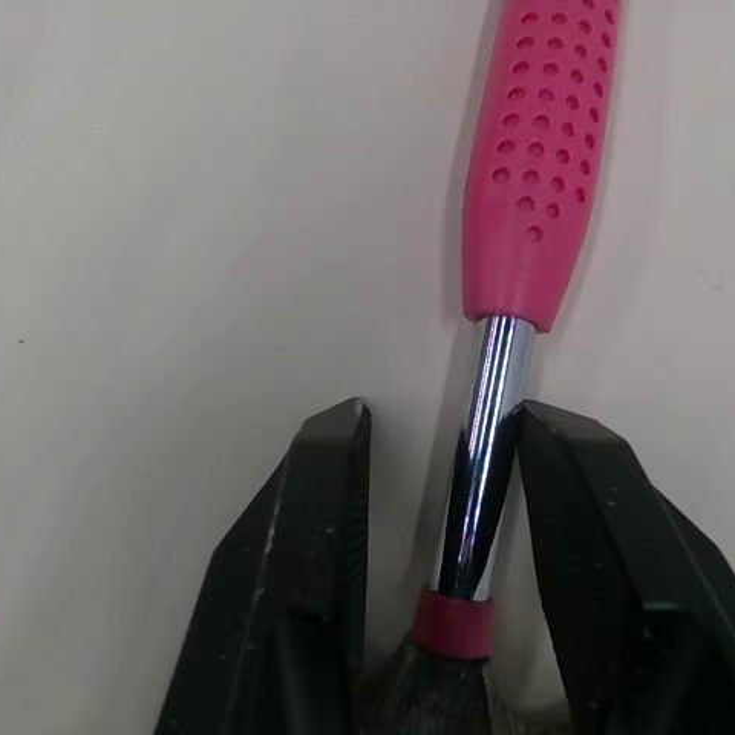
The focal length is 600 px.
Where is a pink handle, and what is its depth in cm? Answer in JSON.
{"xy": [547, 88], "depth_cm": 9.8}
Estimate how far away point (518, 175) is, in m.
0.094
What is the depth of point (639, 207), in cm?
10.5
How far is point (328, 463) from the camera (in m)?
0.073
